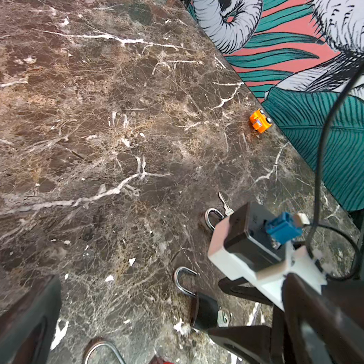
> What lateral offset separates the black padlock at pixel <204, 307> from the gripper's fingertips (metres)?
right 0.041 metres
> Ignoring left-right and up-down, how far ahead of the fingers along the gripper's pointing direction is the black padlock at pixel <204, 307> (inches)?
3.6 inches
